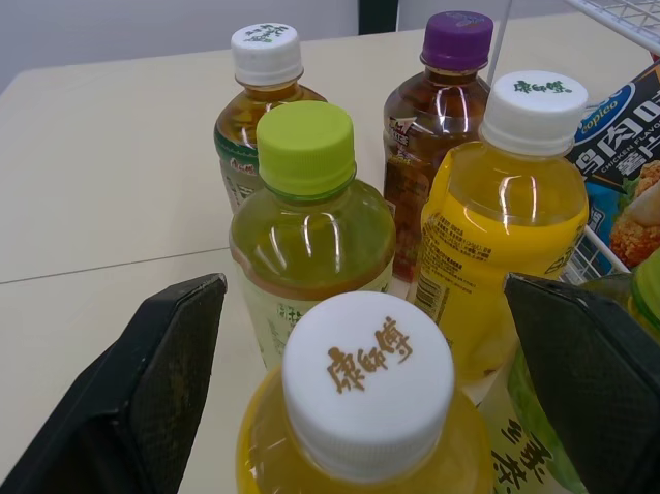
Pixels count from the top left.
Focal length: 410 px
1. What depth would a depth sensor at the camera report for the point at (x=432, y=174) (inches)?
8 inches
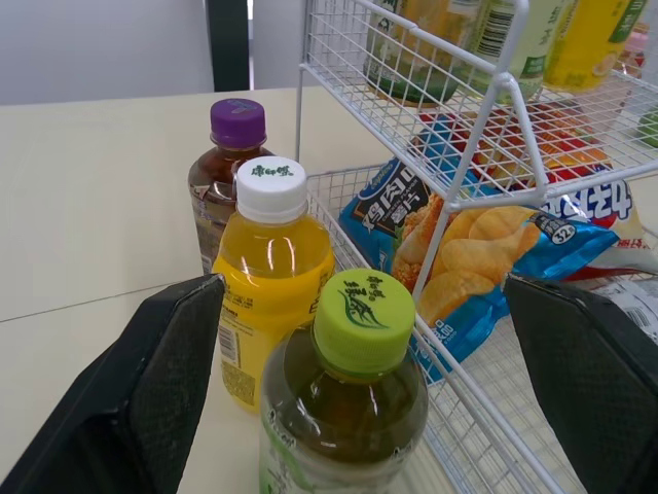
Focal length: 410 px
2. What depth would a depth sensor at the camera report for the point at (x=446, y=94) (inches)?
9 inches
